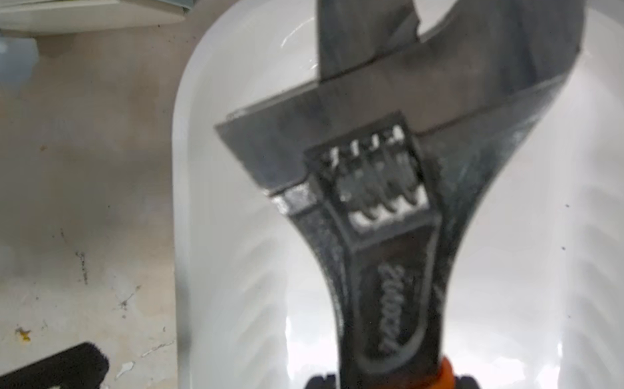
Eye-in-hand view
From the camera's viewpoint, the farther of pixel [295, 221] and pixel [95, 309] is pixel [95, 309].
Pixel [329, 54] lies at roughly 0.070 m from the camera.
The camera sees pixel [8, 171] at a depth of 0.248 m.
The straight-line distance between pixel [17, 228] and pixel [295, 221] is 0.234 m.
